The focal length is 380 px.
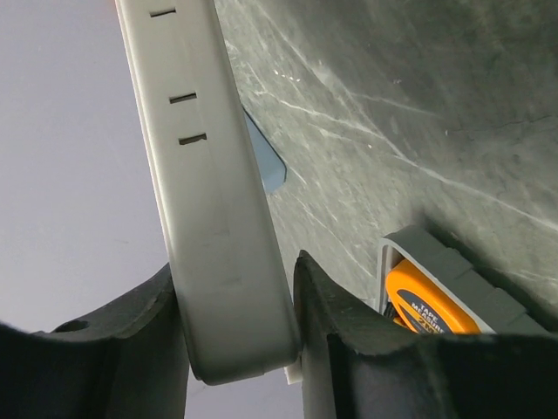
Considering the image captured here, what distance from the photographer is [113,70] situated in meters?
0.562

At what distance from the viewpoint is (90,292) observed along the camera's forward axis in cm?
59.7

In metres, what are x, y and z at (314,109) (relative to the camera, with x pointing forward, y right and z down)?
(0.238, 0.022, -0.063)

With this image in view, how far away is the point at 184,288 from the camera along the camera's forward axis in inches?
3.86

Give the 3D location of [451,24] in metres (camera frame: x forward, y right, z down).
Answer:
(0.121, 0.055, -0.059)

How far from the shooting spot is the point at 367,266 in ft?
0.998

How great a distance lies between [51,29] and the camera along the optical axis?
524 millimetres

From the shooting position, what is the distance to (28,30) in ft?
1.687

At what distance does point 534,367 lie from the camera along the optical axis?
32 mm

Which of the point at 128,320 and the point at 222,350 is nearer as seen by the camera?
the point at 128,320

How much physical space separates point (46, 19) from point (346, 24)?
21.23 inches

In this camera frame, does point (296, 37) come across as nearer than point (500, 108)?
No

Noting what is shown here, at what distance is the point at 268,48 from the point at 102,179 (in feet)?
1.414

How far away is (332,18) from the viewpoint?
0.565 ft

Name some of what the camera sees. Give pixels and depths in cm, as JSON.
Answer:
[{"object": "tape measure", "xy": [425, 301], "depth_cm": 17.9}]

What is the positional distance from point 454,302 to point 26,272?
1.998 ft

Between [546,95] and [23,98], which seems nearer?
[546,95]

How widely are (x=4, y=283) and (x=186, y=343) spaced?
601 millimetres
